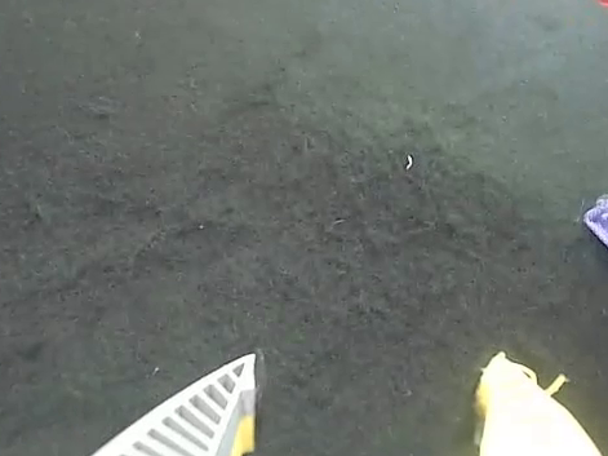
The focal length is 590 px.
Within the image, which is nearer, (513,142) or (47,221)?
(47,221)

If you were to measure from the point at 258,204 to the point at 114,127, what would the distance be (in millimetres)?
60

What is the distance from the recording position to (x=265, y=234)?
214 mm

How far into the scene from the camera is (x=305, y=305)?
20.6 cm

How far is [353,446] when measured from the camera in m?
0.190

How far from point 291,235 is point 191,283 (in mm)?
42

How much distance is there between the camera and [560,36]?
13.21 inches

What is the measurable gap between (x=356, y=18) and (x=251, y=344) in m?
0.176

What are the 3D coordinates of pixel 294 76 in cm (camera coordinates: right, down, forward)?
(-0.4, -6.6, 25.6)

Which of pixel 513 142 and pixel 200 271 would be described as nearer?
pixel 200 271

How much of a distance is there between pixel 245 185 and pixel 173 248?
3.9 centimetres

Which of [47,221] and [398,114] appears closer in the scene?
[47,221]

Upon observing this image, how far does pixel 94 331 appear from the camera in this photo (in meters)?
0.178

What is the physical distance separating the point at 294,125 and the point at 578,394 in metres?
0.152

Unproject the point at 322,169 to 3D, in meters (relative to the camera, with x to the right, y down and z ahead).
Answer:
(0.007, -0.024, 0.237)

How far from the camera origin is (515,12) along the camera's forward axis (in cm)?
33.2

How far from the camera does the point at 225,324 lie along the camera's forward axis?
193 mm

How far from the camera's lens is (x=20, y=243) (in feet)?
0.600

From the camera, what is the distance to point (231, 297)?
0.650 feet

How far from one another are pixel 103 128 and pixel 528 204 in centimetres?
18.4

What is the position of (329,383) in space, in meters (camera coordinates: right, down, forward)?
(0.009, 0.051, 0.197)
